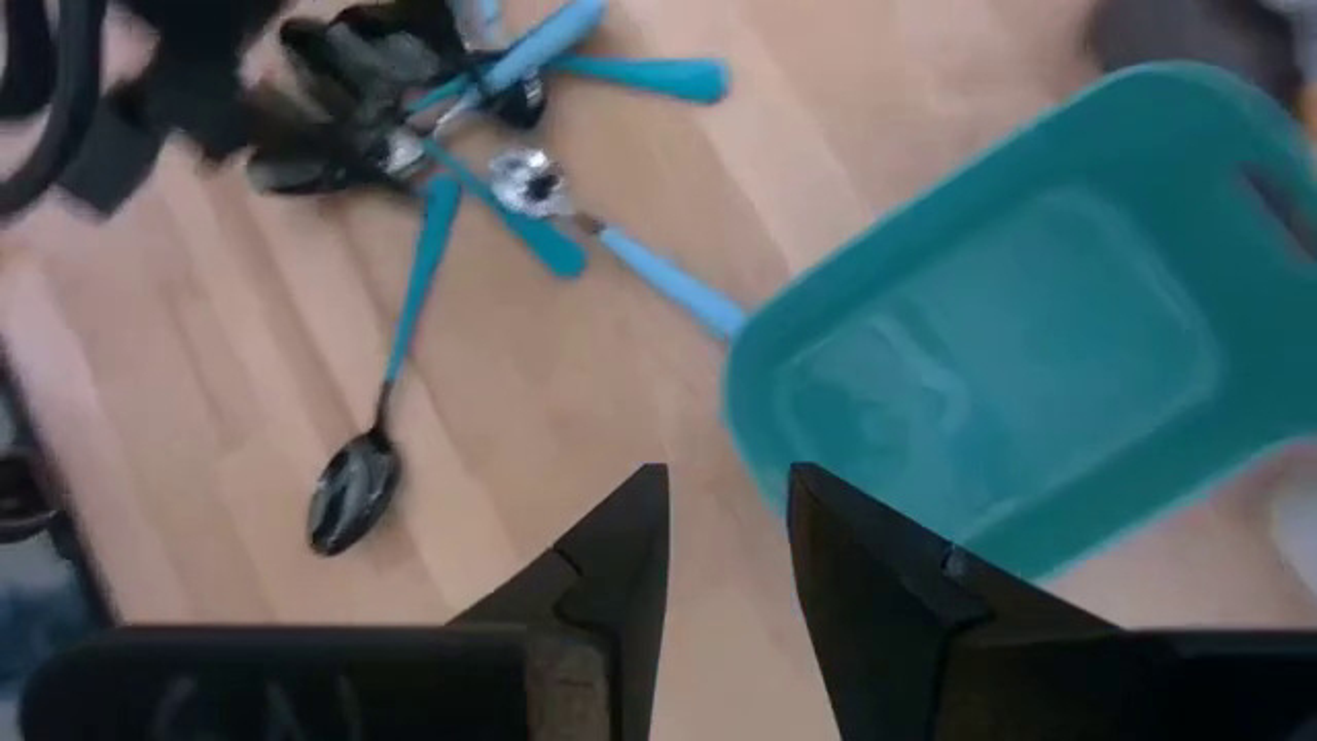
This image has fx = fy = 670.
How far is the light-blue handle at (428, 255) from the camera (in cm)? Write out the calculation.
Physical span ≈ 9.2 cm
Opposite edges: (408, 348), (446, 178)
Apparent span = sqrt((446 - 408)^2 + (348 - 178)^2) = 174 px
Distance from the camera = focal length * physical span / apparent span = 670 * 9.2 / 174 = 35.4 cm
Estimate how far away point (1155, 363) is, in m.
0.285
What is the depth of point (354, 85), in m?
0.345
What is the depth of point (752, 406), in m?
0.264
